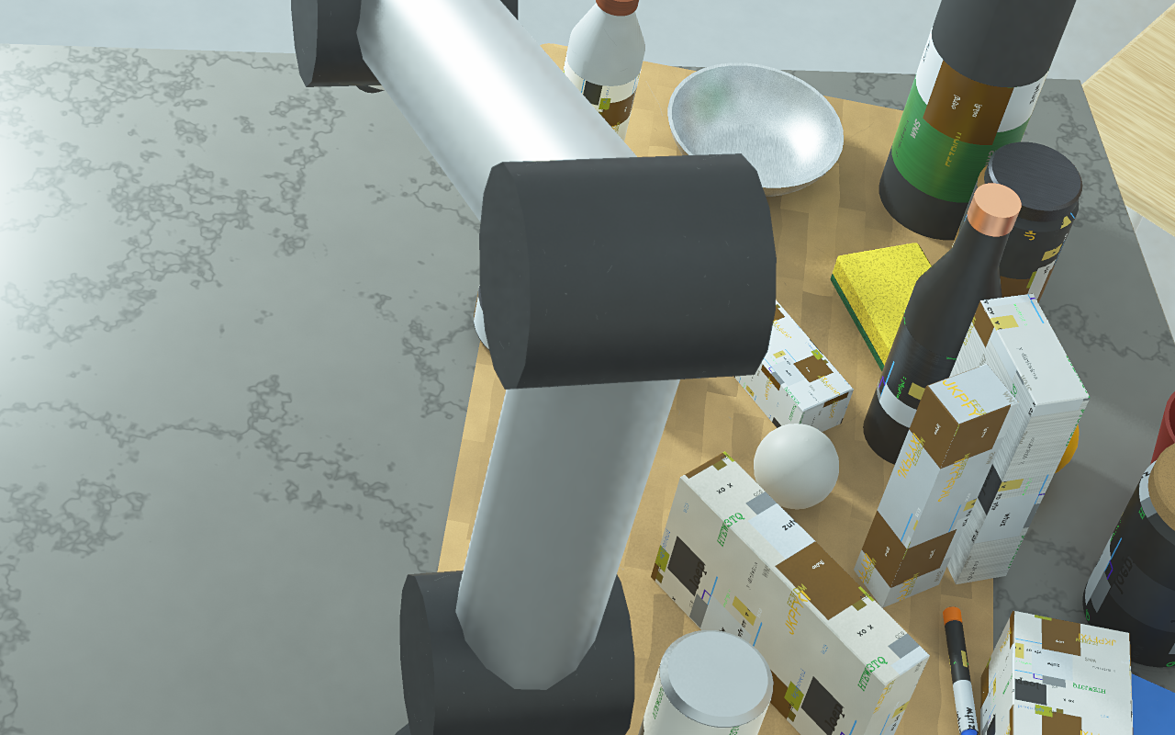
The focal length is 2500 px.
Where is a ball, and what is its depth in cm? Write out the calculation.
Position in the image: (796, 466)
Edge pixels: (767, 435), (827, 495)
Apparent size = √((827 − 767)² + (495 − 435)²) = 85 px
Physical size ≈ 5.6 cm
Distance from the camera = focal length × physical size ÷ apparent size = 2500 × 5.6 ÷ 85 = 164.7 cm
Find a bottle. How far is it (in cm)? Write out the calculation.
Position in the image: (940, 317)
Edge pixels: (909, 299), (965, 335)
Apparent size = √((965 − 909)² + (335 − 299)²) = 67 px
Physical size ≈ 4.4 cm
Distance from the camera = focal length × physical size ÷ apparent size = 2500 × 4.4 ÷ 67 = 164.2 cm
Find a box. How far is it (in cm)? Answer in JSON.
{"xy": [786, 604], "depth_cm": 150.5}
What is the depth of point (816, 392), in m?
1.693
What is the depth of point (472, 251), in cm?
178.5
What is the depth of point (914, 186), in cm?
183.9
